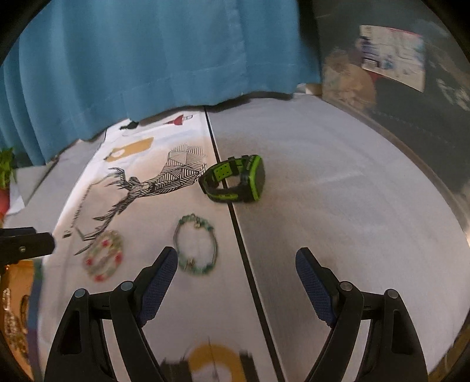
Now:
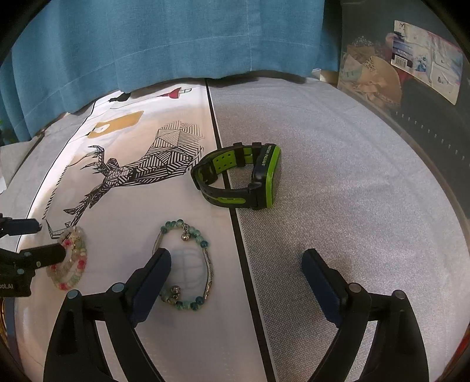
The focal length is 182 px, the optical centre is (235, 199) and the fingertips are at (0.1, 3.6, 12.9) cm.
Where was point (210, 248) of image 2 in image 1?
[215, 231]
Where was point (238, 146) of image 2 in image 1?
[232, 159]
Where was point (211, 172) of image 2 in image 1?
[213, 180]
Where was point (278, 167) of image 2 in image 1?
[260, 170]
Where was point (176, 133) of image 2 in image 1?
[184, 154]
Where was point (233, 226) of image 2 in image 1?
[230, 214]
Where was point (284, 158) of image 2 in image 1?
[268, 164]
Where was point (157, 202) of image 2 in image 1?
[174, 205]
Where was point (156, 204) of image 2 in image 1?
[173, 206]
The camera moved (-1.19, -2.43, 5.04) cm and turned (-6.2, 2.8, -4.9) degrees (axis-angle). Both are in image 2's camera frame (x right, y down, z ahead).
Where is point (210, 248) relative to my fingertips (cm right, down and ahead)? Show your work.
Same point in image 1: (215, 231)
Lens distortion: small
Without the rotation = (215, 231) rotated by (6.2, -2.8, 4.9) degrees = (204, 209)
Parallax in y = 209 - 248 = -39 px
Pixels from centre = 209 - 199 = 10 px
Depth = (focal length * move down - pixels from centre * move ahead) / parallax = (182 * (-2.43) - 10 * 5.04) / (-39) = (-442.26 - 50.4) / (-39) = -492.66 / (-39) = 12.6 cm
Right of the camera = (x - centre x) * depth / focal length = (210 - 235) * 12.6 / 182 = -1.7 cm
Down from the camera = (y - centre y) * depth / focal length = (248 - 199) * 12.6 / 182 = 3.4 cm
From the fingertips = (right, down, depth) - fingertips = (-1.7, 3.4, 12.6) - (0.1, 3.6, 12.9) = (-1.8, -0.2, -0.3) cm
Is that point where the fingertips would close? yes
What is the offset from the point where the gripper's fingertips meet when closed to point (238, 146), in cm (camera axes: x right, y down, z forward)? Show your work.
Same point in image 1: (232, 159)
Lens distortion: small
Without the rotation = (232, 159) rotated by (6.2, -2.8, 4.9) degrees = (227, 137)
Parallax in x = 227 - 238 = -11 px
Pixels from centre = 227 - 235 = -8 px
Depth = (focal length * move right - pixels from centre * move ahead) / parallax = (182 * (-1.19) - (-8) * 5.04) / (-11) = (-216.58 - (-40.32)) / (-11) = -176.26 / (-11) = 16.0 cm
Right of the camera: about 0.4 cm
Down from the camera: about -4.8 cm
From the fingertips = (right, down, depth) - fingertips = (0.4, -4.8, 16.0) - (0.1, 3.6, 12.9) = (0.3, -8.4, 3.1) cm
Is that point where the fingertips would close? no
